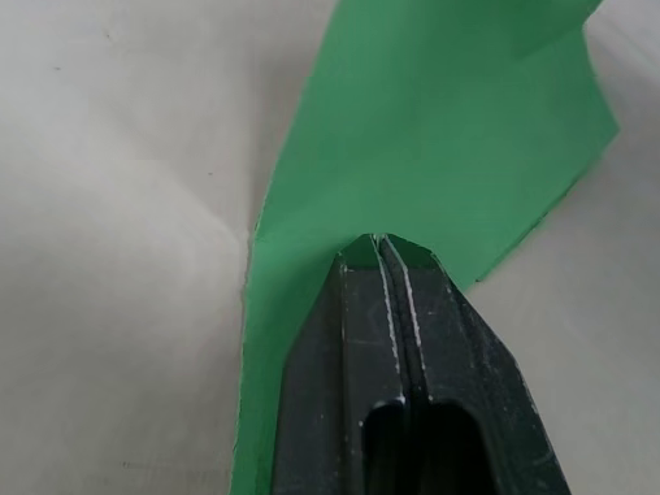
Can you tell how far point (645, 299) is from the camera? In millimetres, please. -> 119 mm
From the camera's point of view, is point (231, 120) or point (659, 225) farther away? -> point (659, 225)
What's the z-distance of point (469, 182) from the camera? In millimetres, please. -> 119 mm
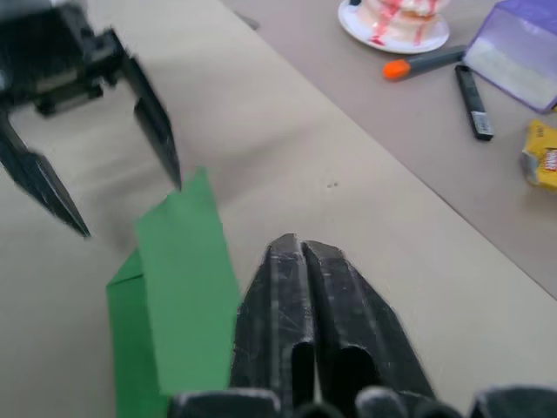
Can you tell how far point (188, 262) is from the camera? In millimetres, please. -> 202 mm
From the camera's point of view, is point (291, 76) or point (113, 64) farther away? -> point (291, 76)
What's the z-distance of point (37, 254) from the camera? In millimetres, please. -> 196 mm
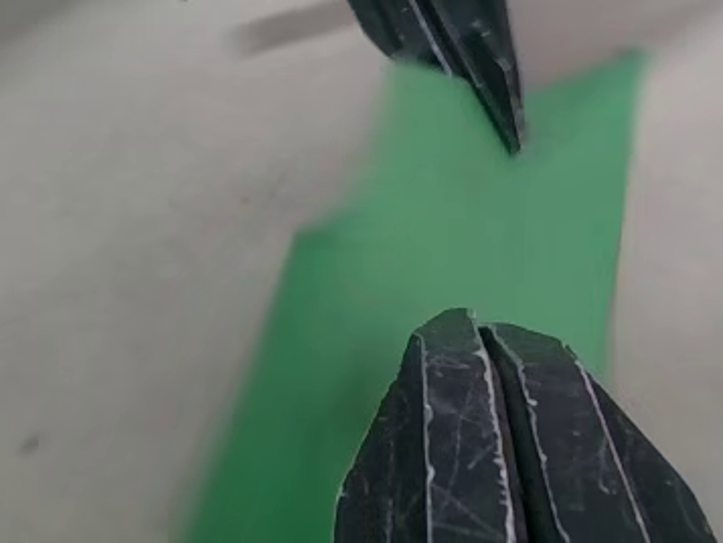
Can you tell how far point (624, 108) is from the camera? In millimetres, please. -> 189 mm
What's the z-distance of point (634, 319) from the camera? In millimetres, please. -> 160 mm
